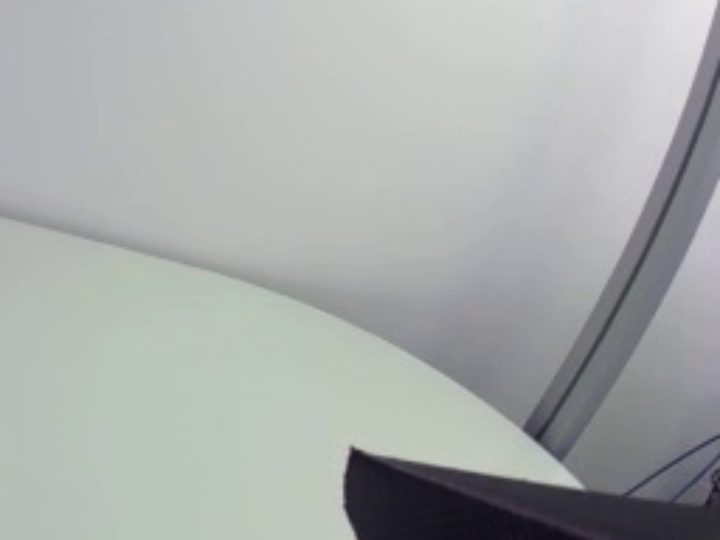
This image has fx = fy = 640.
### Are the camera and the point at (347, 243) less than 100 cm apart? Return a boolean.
True

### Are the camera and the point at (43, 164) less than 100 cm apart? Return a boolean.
True

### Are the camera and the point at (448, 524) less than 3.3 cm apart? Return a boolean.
False

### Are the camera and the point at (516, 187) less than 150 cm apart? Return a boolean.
True

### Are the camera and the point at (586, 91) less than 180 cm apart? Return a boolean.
True

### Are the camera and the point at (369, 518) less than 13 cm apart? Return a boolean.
True

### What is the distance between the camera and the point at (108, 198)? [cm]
73.3 cm.

